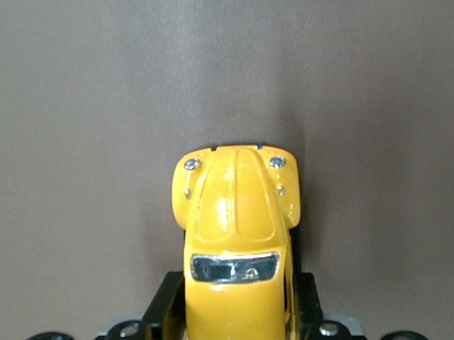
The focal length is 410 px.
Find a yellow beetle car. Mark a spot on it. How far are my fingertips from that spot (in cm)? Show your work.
Where the fingertips would meet: pixel (239, 294), depth ≈ 16.4 cm
Yellow beetle car: pixel (234, 192), depth ≈ 13.5 cm
Forward = object depth - fingertip depth = 13.5 - 16.4 = -2.9 cm
Right of the fingertips ≈ 0.0 cm
Down from the fingertips ≈ -4.5 cm
Total distance = √(forward² + right² + down²) = √((-2.9)² + 0.0² + (-4.5)²) = 5.4 cm
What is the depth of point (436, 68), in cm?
15.3
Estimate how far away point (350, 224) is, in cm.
16.3
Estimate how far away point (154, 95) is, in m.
0.161
